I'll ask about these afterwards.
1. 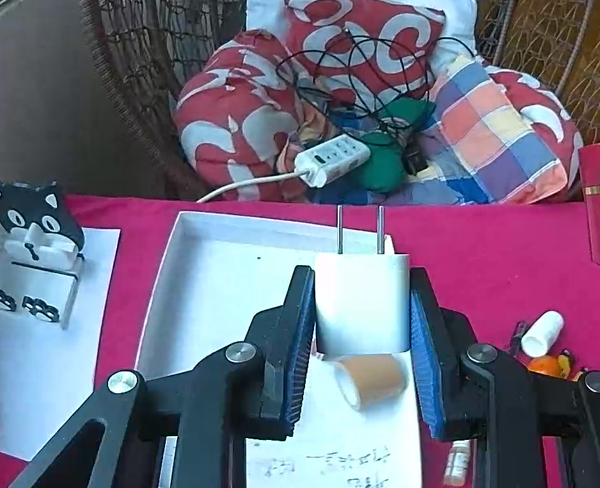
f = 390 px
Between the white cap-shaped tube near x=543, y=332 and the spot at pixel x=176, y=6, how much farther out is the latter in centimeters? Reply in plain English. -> Around 18.5 centimetres deeper.
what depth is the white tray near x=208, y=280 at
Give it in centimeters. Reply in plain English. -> Maybe 42.7 centimetres.
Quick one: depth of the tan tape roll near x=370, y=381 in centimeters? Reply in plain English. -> Around 33.1 centimetres.
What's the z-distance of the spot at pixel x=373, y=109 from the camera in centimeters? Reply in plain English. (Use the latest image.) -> Estimated at 77.4 centimetres.
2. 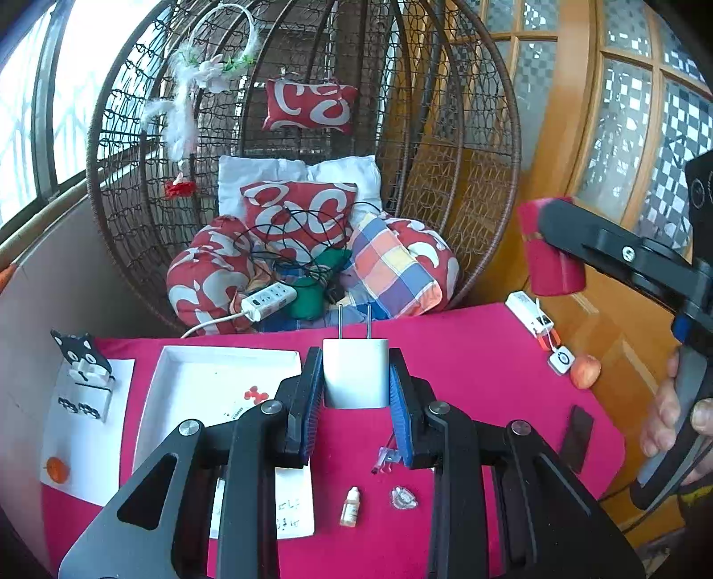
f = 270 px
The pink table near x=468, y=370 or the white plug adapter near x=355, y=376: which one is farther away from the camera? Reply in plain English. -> It's the pink table.
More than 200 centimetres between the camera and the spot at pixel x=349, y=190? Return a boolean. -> False
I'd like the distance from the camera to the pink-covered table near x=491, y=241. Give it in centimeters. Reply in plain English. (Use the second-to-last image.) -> Close to 50.8 centimetres.
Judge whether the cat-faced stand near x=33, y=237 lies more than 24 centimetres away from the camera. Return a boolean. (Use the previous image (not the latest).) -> True
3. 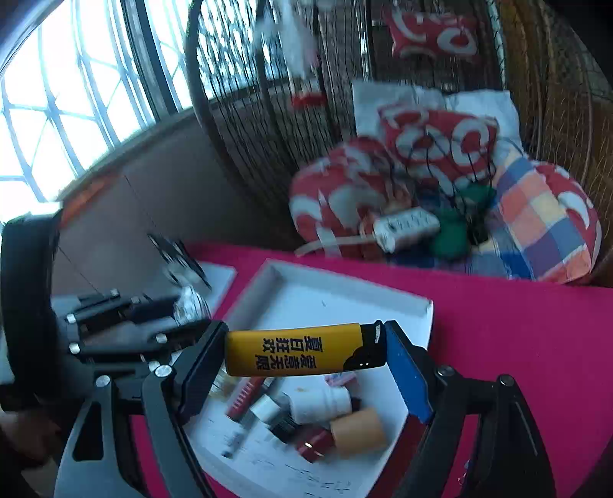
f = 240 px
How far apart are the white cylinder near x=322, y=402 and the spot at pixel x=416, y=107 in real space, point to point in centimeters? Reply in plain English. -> About 73.1 centimetres.
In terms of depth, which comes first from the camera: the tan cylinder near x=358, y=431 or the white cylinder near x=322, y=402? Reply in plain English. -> The tan cylinder, it seems.
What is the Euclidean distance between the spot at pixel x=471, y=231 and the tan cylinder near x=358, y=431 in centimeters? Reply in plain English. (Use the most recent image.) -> About 41.5 centimetres apart.
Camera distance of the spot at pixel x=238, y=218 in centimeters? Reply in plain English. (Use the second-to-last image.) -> I'd say 75.1 centimetres.
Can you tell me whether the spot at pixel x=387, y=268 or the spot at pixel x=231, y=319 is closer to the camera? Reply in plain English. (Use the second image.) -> The closer one is the spot at pixel x=231, y=319.
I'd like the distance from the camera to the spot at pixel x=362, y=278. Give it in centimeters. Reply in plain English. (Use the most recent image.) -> The depth is 34.9 centimetres.
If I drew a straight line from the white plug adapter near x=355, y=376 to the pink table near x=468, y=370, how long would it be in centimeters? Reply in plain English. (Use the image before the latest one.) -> Roughly 48.0 centimetres in a straight line.
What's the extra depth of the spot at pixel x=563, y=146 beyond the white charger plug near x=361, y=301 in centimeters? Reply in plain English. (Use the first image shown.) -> It's 41.1 centimetres farther away.
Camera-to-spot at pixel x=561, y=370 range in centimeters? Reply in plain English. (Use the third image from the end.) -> About 37.2 centimetres from the camera.
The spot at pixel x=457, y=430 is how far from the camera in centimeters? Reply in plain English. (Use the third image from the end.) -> Approximately 6.4 centimetres.
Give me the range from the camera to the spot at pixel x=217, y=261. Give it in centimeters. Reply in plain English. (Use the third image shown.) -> Approximately 44.1 centimetres.
